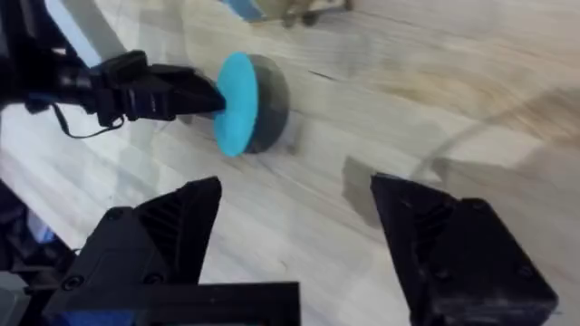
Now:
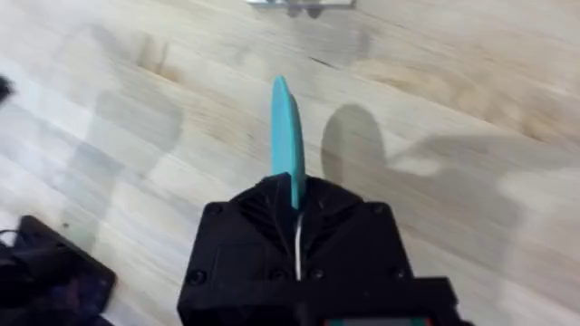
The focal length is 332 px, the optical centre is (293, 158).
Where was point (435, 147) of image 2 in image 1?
[460, 168]
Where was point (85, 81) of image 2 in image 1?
hidden
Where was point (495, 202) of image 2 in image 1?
[544, 238]
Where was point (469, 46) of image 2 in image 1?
[498, 37]
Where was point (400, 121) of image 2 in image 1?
[414, 138]
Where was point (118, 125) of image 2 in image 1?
[148, 153]
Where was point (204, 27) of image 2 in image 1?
[208, 50]
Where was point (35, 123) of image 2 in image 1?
[89, 153]
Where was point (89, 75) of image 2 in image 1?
hidden
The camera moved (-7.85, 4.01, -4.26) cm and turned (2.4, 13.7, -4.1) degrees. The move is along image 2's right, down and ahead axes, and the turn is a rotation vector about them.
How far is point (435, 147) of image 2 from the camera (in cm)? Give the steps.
In image 1: (460, 168)
Lens distortion: small
With the camera's turn undone = (460, 168) rotated by (-2.4, -13.7, 4.1) degrees = (369, 189)
Shift in x = 369 - 435 = -66 px
Pixels from centre = 369 - 293 = 76 px
Depth = (focal length * move right - pixels from centre * move ahead) / shift = (332 * (-7.85) - 76 * (-4.26)) / (-66) = (-2606.2 - (-323.76)) / (-66) = -2282.44 / (-66) = 34.6 cm
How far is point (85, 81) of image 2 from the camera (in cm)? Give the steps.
In image 1: hidden, so can't triangulate
Depth by eye: about 49.7 cm
